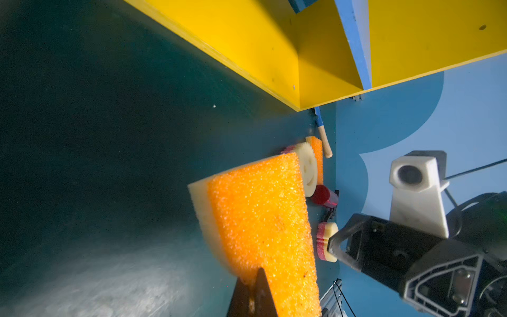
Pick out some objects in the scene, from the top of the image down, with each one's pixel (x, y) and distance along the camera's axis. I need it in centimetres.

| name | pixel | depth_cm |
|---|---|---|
| yellow wooden shelf | [304, 60] | 37.5 |
| brush with wooden handle | [328, 153] | 50.6 |
| red cup | [322, 195] | 43.5 |

